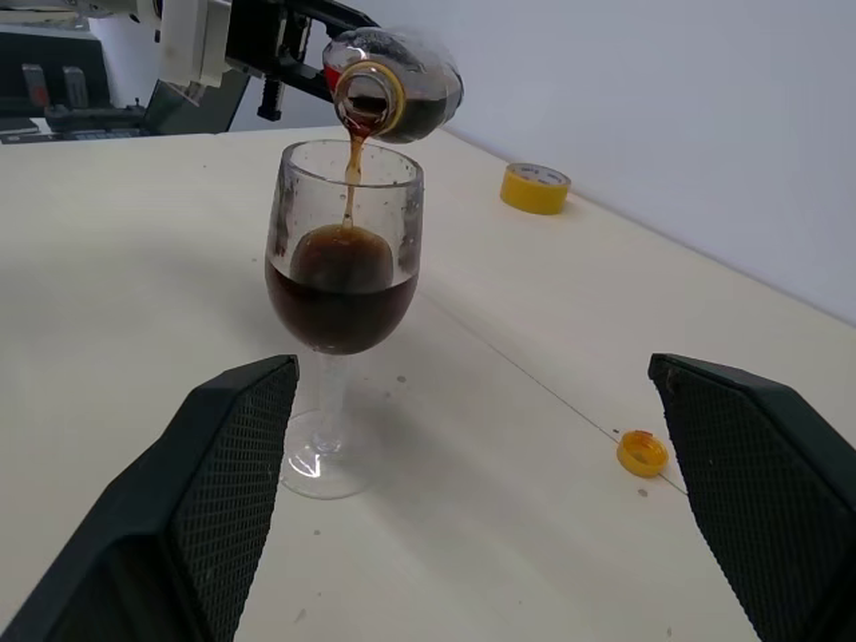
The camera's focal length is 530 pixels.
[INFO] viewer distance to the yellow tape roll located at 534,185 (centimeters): 67
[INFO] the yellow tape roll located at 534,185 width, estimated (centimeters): 8
